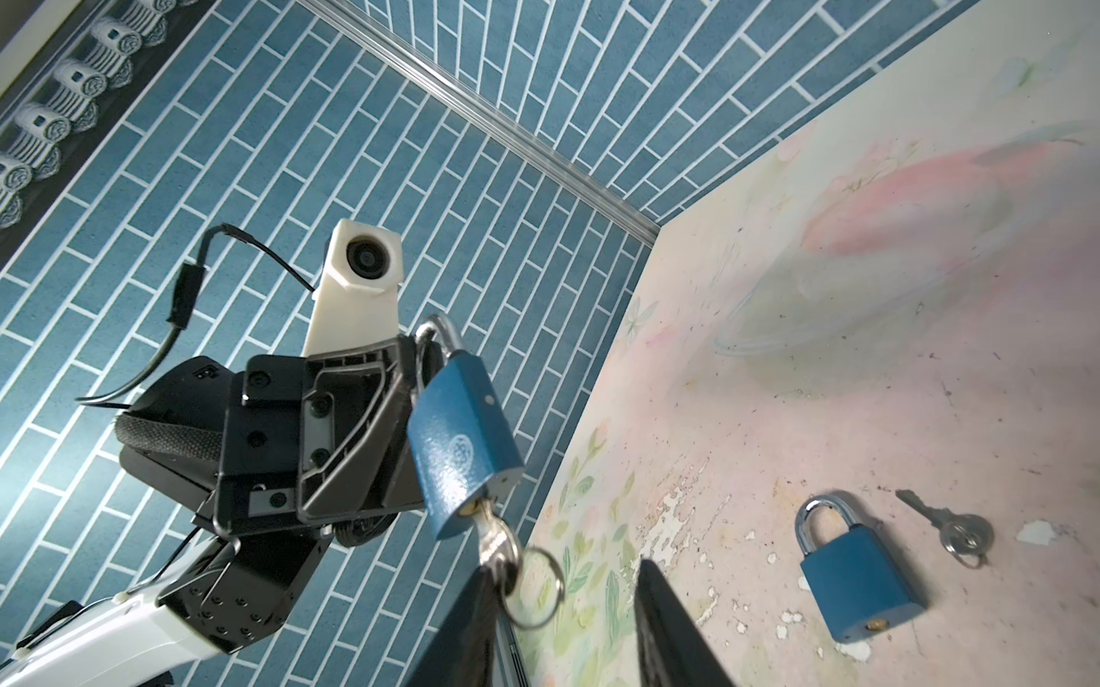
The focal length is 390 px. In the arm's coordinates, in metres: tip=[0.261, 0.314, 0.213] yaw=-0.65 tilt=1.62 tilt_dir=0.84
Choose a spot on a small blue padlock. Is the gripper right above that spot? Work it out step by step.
Small blue padlock: at (865, 595)
Going straight down, the gripper lands at: (555, 581)
Error right in the picture: about 0.003 m
Error up in the picture: about 0.071 m, after correcting for the viewing angle (in raw pixels, the point is below the landing spot)
Picture right, in the arm's axes = (cos(yaw), sin(yaw)) = (cos(-0.65), sin(-0.65)) = (0.796, -0.605)
Picture up, in the arm's axes = (-sin(yaw), cos(yaw)) = (0.605, 0.796)
Move = error right * picture right + error up * picture up = 0.003 * (0.796, -0.605) + 0.071 * (0.605, 0.796) = (0.045, 0.055) m
Target = tip + move = (0.261, 0.314) + (0.045, 0.055) = (0.306, 0.369) m
Length of the move = sqrt(0.045^2 + 0.055^2) = 0.071 m
Lined up (within 0.02 m)? 0.071 >= 0.02, so no
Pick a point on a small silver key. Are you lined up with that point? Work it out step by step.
Small silver key: at (964, 530)
Going straight down, the gripper lands at: (555, 581)
Error right in the picture: about 0.054 m
Error up in the picture: about 0.073 m
Picture right, in the arm's axes = (cos(yaw), sin(yaw)) = (cos(-0.65), sin(-0.65)) = (0.796, -0.605)
Picture up, in the arm's axes = (-sin(yaw), cos(yaw)) = (0.605, 0.796)
Move = error right * picture right + error up * picture up = 0.054 * (0.796, -0.605) + 0.073 * (0.605, 0.796) = (0.087, 0.025) m
Target = tip + move = (0.261, 0.314) + (0.087, 0.025) = (0.348, 0.339) m
Length of the move = sqrt(0.087^2 + 0.025^2) = 0.091 m
Lined up (within 0.02 m)? 0.091 >= 0.02, so no
